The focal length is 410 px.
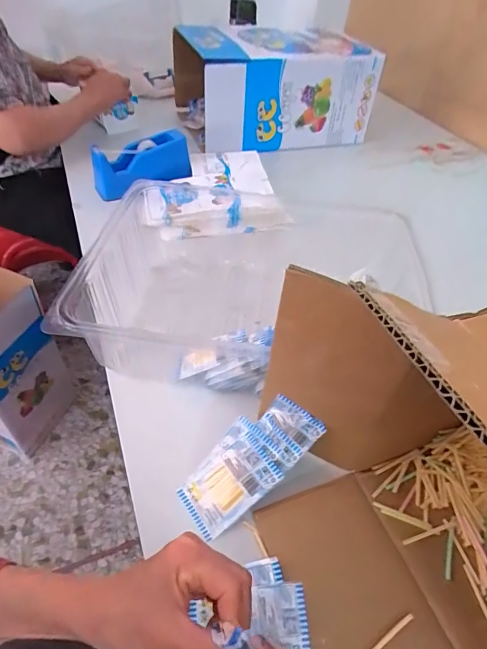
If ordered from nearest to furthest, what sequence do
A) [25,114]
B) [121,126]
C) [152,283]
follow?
1. [152,283]
2. [25,114]
3. [121,126]

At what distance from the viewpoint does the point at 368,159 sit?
1068 mm

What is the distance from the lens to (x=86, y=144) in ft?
2.968

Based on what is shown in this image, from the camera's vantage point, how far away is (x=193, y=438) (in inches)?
23.66

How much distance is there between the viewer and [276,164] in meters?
1.035

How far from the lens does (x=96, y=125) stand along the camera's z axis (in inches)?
36.23

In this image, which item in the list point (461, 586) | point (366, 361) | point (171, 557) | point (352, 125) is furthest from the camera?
point (352, 125)

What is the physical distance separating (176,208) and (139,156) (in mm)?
143

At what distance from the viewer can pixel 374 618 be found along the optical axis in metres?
0.375

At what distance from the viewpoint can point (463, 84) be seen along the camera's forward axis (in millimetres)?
1304

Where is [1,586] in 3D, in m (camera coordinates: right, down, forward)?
(-0.176, 0.190, 0.297)

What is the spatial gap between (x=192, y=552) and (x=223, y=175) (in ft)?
2.428

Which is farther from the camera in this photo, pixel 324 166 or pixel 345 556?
pixel 324 166

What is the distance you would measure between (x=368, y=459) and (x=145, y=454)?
1.061ft

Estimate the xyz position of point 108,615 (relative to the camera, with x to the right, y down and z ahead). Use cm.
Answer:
(-9.0, 19.5, 27.5)

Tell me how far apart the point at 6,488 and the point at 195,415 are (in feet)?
2.551

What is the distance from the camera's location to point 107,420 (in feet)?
3.898

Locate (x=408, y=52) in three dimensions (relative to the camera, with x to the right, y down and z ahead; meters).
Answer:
(0.522, -0.861, 1.299)

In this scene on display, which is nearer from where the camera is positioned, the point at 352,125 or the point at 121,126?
the point at 121,126

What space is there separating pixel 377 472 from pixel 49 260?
135.0 centimetres

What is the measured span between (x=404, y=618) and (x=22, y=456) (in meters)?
1.056

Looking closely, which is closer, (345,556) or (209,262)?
(345,556)

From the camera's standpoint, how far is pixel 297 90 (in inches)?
38.32
